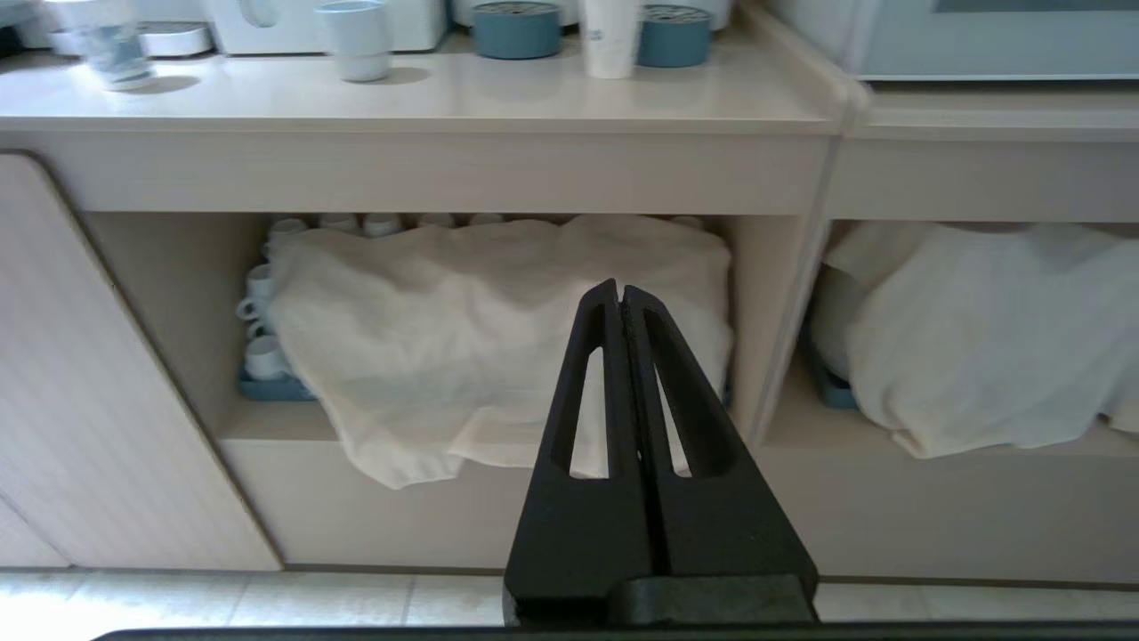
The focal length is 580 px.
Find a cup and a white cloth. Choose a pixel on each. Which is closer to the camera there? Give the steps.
Cup: pixel (361, 52), depth: about 64.2 cm
White cloth: pixel (424, 312), depth: about 86.0 cm
Depths: 64.2 < 86.0
Closer: cup
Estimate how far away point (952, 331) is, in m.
0.82
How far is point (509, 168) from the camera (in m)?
0.59
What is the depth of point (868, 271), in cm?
83.0
